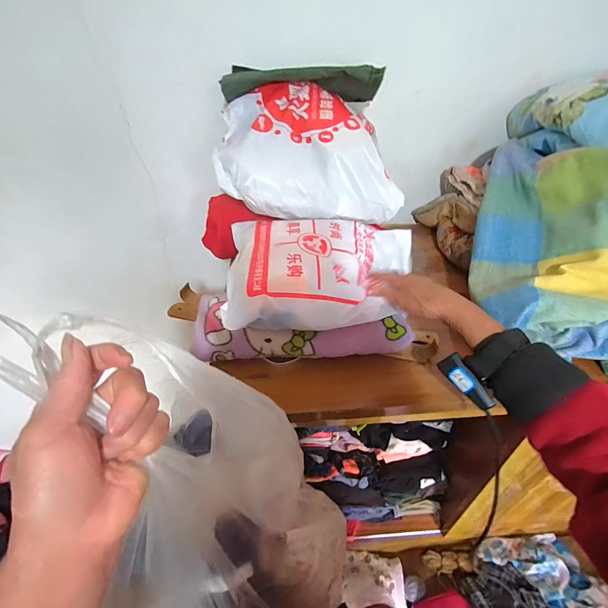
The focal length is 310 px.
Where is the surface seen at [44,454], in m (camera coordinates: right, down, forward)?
(-0.135, 0.078, 0.164)

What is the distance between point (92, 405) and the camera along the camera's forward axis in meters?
0.195

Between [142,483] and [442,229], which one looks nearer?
[142,483]

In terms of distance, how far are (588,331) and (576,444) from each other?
23.0 centimetres

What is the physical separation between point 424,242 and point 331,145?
1.234 ft

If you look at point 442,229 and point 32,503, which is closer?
point 32,503

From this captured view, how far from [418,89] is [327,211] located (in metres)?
0.420

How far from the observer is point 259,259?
443 millimetres

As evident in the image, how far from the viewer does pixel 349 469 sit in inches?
38.22

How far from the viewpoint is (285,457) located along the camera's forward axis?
0.920ft

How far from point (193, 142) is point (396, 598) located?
1360mm

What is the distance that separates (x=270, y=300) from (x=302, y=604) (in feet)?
0.964

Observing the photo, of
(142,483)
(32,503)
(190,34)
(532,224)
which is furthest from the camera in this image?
(190,34)

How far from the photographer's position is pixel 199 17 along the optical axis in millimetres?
612

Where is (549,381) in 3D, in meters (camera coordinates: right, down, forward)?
(0.251, 0.079, 0.322)

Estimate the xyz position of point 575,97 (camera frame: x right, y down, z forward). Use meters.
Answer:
(0.460, -0.351, 0.534)

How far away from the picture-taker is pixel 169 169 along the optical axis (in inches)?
29.35

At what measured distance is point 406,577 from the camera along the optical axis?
101.4 cm

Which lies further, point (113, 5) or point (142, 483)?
point (113, 5)

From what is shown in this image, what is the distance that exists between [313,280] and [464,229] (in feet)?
1.488

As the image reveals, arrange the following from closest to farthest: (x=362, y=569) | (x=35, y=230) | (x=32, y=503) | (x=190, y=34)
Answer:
(x=32, y=503) < (x=190, y=34) < (x=35, y=230) < (x=362, y=569)

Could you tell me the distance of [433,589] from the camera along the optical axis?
3.411ft

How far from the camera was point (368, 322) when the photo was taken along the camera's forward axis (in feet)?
1.482
